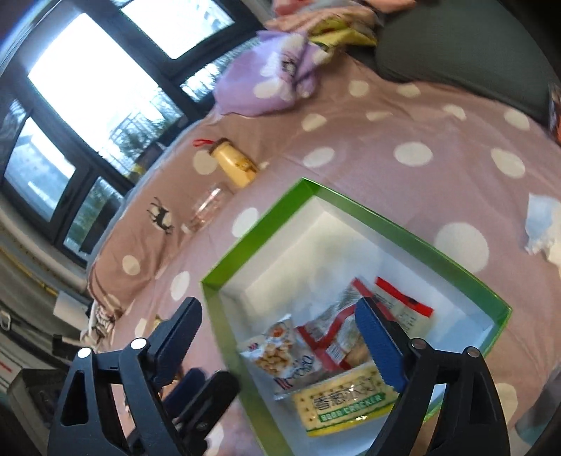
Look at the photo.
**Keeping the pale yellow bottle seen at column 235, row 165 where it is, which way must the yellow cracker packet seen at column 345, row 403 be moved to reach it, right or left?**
left

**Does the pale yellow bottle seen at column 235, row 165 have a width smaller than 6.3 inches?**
yes

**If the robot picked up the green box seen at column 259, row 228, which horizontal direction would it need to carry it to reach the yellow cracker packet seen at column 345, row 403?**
right

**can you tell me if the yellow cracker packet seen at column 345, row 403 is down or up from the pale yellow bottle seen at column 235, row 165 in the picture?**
down

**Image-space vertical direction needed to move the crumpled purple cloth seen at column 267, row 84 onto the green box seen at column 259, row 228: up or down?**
down

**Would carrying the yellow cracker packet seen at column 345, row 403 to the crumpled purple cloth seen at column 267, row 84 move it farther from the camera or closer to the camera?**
farther

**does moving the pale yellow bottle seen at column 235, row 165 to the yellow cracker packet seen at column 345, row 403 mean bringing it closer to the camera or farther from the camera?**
closer

